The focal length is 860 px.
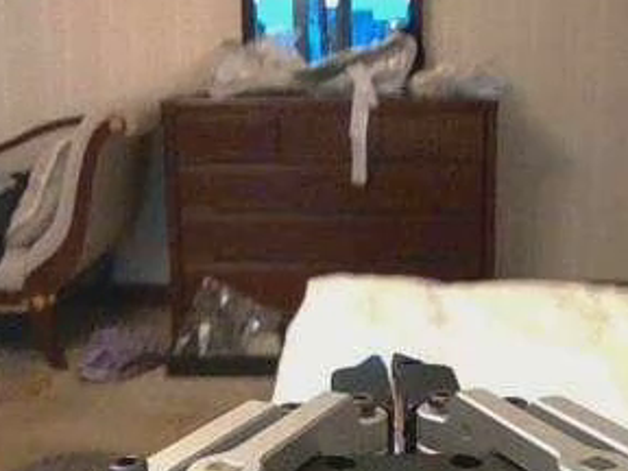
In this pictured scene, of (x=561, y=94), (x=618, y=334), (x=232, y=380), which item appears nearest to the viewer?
(x=618, y=334)

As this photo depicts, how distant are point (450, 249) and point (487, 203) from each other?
0.689 feet

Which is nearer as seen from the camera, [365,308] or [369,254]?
[365,308]

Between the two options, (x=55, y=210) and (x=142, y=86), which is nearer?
(x=55, y=210)

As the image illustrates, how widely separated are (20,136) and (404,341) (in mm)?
2632

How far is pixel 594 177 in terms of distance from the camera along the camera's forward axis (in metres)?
3.51

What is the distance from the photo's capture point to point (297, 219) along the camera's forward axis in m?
3.07

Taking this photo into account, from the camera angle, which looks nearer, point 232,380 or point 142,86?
point 232,380

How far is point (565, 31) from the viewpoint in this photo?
3.38 meters

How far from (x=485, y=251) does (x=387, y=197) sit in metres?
0.41

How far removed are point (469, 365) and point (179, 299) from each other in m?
2.04

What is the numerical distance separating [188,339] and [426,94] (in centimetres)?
119.3

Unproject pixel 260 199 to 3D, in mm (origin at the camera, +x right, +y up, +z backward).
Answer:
(-187, 131, -3062)

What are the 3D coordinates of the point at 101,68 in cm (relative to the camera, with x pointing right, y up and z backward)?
(-86.5, 68.3, -349.5)

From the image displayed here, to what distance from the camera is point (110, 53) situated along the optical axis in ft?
11.42

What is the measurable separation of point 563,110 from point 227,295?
1552mm

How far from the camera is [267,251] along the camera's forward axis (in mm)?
3100

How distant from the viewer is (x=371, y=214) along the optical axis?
120.14 inches

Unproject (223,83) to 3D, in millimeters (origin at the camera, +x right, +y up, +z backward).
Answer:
(-321, 543, -3056)

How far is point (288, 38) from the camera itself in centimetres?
333.7

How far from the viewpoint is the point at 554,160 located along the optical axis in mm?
3501

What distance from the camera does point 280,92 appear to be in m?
3.05

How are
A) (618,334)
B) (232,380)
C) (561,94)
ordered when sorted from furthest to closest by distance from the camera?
(561,94)
(232,380)
(618,334)
